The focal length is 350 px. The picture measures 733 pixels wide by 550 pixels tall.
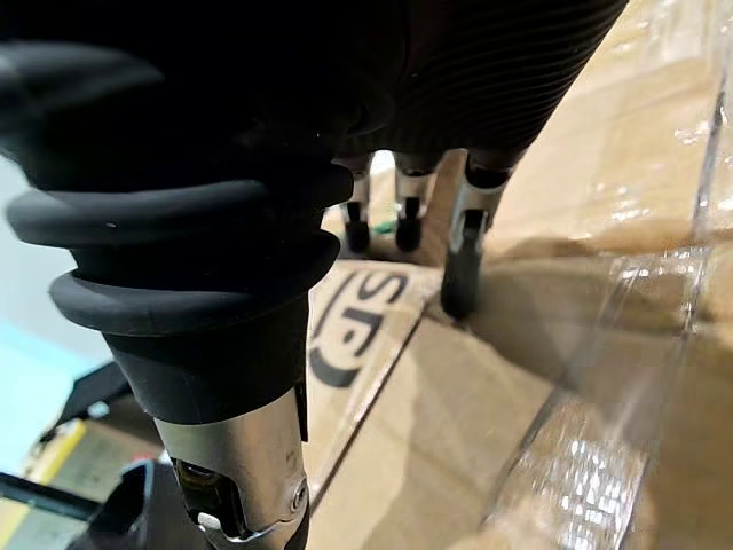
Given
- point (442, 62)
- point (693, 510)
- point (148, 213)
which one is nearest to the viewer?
point (148, 213)

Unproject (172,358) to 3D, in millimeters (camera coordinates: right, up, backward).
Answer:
(-34, -13, -64)

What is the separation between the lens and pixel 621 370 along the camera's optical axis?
124 millimetres

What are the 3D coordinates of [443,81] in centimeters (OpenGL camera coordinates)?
(1.8, 4.3, -7.2)

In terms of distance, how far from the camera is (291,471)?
0.087 m

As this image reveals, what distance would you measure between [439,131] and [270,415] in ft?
0.264

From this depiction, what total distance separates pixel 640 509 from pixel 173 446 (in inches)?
5.25

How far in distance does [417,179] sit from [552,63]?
77 mm

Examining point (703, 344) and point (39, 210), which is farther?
point (703, 344)

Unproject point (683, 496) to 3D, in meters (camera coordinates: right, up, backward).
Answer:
(0.096, -0.061, -0.099)

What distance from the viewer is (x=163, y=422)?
7.1cm

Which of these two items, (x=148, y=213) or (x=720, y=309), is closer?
(x=148, y=213)

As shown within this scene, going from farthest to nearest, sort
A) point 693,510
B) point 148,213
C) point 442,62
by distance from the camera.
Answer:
point 693,510 → point 442,62 → point 148,213

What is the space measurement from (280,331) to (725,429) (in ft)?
0.440

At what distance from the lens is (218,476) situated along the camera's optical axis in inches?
2.98

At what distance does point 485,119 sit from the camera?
8.6 centimetres

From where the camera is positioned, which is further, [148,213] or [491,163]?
[491,163]

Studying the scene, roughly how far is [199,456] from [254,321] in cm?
3.4

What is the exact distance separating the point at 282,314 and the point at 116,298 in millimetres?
27

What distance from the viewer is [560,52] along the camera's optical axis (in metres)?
0.067

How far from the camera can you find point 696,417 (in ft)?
0.348

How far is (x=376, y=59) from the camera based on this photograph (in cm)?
5.4

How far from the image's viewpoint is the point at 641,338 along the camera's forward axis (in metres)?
0.125
